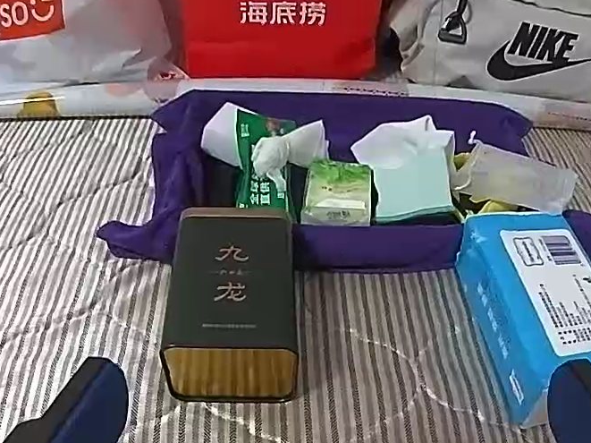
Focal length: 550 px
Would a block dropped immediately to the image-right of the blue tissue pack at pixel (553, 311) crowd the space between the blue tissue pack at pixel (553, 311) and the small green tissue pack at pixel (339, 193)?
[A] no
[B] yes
A
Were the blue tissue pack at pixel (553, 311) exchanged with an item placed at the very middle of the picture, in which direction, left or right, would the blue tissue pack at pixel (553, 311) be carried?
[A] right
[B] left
B
